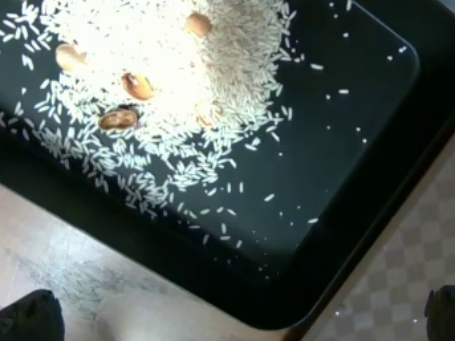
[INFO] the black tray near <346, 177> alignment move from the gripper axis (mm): 63 to the right, then 50 down
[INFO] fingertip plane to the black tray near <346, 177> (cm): 15.4
